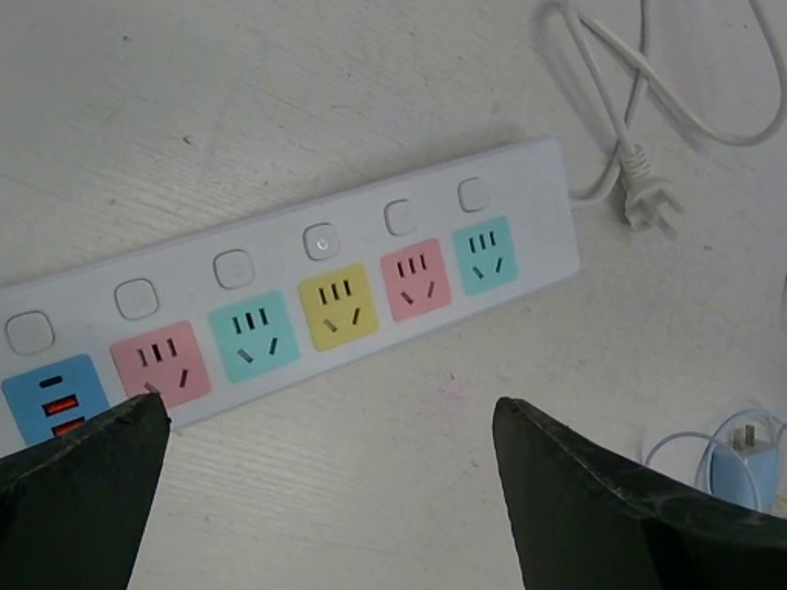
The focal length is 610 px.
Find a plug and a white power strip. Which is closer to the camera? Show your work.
Plug: at (763, 459), depth ≈ 42.7 cm
White power strip: at (214, 318), depth ≈ 25.9 cm
Compare the depths: 25.9 < 42.7
Closer: white power strip
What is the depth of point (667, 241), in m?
0.40
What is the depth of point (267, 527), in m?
0.32
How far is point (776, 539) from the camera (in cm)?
6.2
